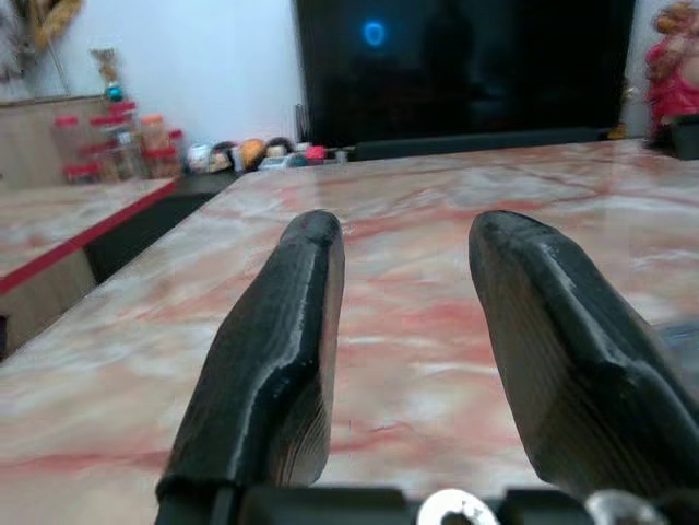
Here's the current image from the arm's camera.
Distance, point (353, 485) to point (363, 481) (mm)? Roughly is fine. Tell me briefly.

Close to 18 millimetres.

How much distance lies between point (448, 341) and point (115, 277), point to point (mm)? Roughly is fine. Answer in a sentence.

My estimate is 354 millimetres.

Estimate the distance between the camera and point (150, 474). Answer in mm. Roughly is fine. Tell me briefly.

About 217 millimetres from the camera.

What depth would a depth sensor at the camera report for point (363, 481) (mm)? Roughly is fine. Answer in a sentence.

The depth is 200 millimetres.

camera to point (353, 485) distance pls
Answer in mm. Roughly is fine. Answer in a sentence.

The camera is 214 millimetres from point (353, 485).

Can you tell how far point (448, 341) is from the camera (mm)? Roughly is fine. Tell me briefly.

290 millimetres.

